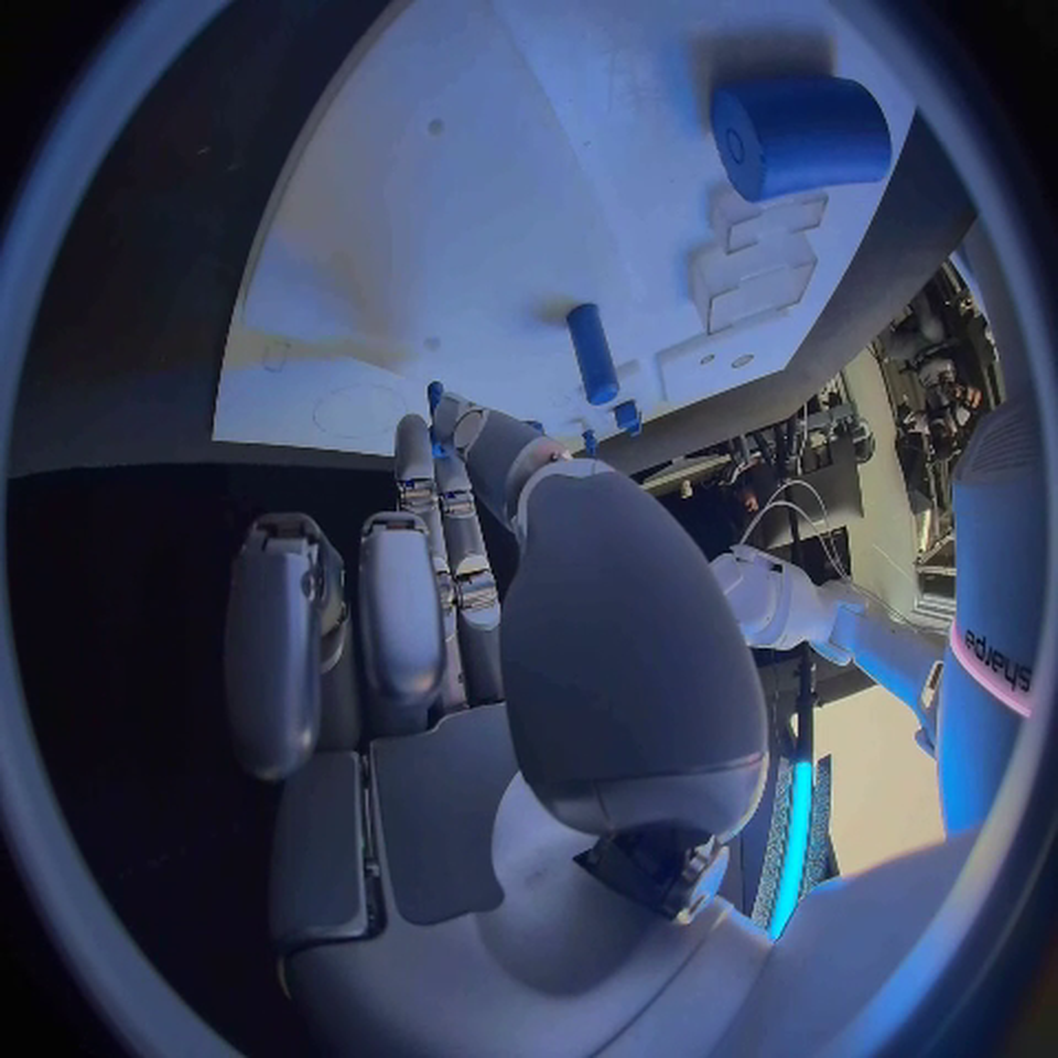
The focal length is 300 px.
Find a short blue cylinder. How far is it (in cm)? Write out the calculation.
Position in the image: (585, 329)
Opposite edges: (580, 305), (605, 401)
Apparent span = √((605 − 580)² + (401 − 305)²) = 99 px
True span ≈ 4.3 cm
Distance = focal length × true span / apparent span = 300 × 4.3 / 99 = 13.0 cm
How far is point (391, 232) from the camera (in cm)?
8.0
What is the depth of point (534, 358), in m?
0.181
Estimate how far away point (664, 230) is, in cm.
9.9
